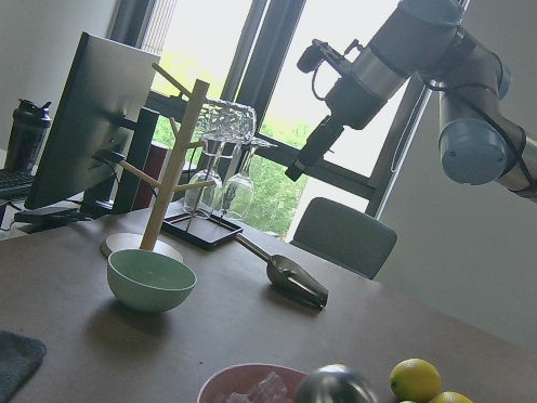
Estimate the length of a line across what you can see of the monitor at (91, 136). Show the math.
Real span ≈ 32.0 cm
Edges: (71, 196), (123, 44)
Apparent span = √((123 - 71)² + (196 - 44)²) = 161 px
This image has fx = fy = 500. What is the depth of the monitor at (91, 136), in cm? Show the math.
Distance = focal length × real span / apparent span = 500 × 32.0 / 161 = 99.4 cm
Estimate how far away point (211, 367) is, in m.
0.672
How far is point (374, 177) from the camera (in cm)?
273.0
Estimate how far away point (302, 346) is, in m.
0.827
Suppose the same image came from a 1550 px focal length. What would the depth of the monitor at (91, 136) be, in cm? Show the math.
Distance = focal length × real span / apparent span = 1550 × 32.0 / 161 = 308.1 cm
